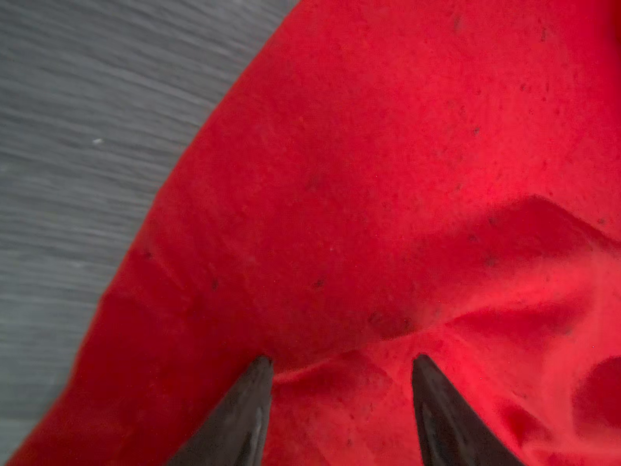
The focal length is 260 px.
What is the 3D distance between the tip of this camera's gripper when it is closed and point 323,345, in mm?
11

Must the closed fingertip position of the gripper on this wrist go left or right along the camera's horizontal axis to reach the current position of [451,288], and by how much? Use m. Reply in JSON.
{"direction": "right", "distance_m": 0.048}

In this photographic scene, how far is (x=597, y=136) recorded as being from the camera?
0.098m

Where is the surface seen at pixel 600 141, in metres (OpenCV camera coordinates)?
(0.126, -0.037, 0.098)

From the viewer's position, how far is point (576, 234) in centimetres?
10.0

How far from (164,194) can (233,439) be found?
67 mm

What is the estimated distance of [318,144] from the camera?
0.092 m

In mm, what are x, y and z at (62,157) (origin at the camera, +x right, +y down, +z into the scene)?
(-68, -20, 80)

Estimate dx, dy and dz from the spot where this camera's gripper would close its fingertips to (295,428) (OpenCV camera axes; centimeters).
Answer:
(-1.5, 2.4, 1.1)

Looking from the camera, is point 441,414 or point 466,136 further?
point 466,136

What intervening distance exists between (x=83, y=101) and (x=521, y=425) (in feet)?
0.664

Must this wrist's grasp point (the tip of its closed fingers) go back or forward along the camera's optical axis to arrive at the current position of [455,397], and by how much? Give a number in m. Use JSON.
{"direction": "back", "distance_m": 0.026}

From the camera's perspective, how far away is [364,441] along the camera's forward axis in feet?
0.365

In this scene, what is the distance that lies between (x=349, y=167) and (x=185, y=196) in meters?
0.056

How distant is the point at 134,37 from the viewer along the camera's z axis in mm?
77

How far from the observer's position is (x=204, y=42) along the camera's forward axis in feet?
0.264

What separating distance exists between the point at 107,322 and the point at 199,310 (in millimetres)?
26

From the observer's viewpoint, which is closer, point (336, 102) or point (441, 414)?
point (441, 414)

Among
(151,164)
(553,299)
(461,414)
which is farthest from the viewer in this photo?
(553,299)

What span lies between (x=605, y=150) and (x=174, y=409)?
197 mm

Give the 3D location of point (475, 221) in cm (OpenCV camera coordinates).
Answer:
(6.8, -0.4, 9.9)

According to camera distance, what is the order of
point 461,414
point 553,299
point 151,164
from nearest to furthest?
point 461,414 → point 151,164 → point 553,299

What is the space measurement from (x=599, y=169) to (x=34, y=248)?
0.207m

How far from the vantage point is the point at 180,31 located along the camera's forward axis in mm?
79

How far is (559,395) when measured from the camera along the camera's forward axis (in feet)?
0.367

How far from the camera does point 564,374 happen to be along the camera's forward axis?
4.36 inches

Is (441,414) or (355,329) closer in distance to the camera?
(441,414)
